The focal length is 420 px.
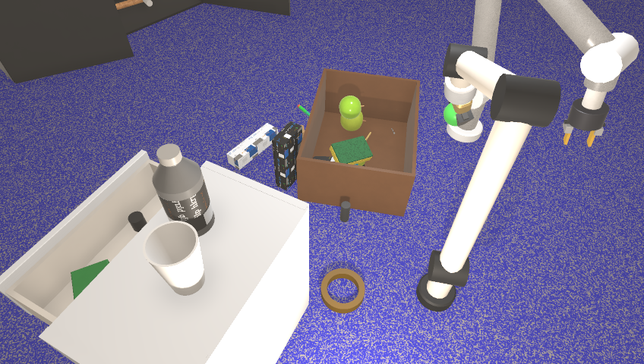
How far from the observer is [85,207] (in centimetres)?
71.0

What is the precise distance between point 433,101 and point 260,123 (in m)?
0.615

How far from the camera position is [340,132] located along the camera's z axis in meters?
1.369

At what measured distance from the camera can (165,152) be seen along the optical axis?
1.814 ft

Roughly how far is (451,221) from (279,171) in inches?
19.52

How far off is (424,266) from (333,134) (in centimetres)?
52.6

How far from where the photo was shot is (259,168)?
1.261m

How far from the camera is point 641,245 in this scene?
43.96 inches

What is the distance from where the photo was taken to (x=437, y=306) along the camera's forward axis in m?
0.960

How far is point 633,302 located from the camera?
1011mm

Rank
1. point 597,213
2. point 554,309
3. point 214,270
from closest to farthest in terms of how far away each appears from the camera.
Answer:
point 214,270, point 554,309, point 597,213

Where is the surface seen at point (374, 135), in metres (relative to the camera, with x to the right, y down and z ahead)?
(0.170, -0.152, 1.363)

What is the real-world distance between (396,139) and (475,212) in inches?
25.21

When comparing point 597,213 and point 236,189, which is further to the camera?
point 597,213

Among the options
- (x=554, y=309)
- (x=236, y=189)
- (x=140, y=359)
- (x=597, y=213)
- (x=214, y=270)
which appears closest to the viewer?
(x=140, y=359)

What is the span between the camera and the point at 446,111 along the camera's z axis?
1116 mm

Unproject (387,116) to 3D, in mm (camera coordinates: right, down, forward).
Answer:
(220, -220, 1401)

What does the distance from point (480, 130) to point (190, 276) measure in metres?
1.083

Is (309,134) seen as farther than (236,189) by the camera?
Yes

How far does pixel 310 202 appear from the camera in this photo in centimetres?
118.4

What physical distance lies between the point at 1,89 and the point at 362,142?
1.300 metres

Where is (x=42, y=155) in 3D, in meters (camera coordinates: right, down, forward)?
(-0.850, -0.080, 1.274)

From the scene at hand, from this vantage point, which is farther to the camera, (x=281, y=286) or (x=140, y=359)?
(x=281, y=286)
